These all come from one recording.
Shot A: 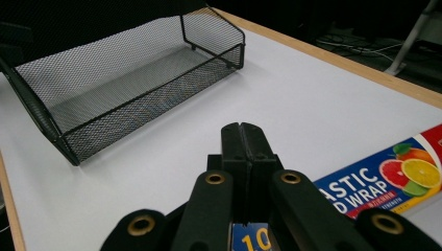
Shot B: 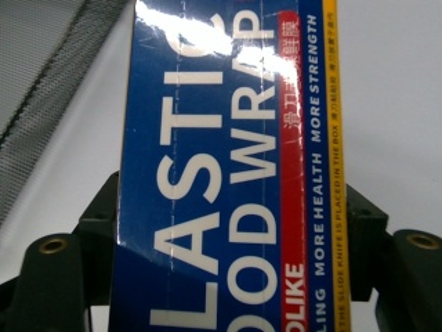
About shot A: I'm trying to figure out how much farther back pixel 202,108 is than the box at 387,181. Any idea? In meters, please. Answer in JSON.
{"estimate_m": 0.157}
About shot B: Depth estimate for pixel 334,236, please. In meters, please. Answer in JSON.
{"estimate_m": 0.069}
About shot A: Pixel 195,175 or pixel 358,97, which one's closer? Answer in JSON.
{"estimate": "pixel 195,175"}
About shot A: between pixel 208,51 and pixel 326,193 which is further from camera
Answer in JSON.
{"estimate": "pixel 208,51"}
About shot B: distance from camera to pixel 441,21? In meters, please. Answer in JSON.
{"estimate_m": 0.285}
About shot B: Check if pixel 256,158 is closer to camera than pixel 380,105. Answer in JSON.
{"estimate": true}
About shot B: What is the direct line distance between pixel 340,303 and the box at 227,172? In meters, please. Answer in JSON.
{"estimate_m": 0.037}
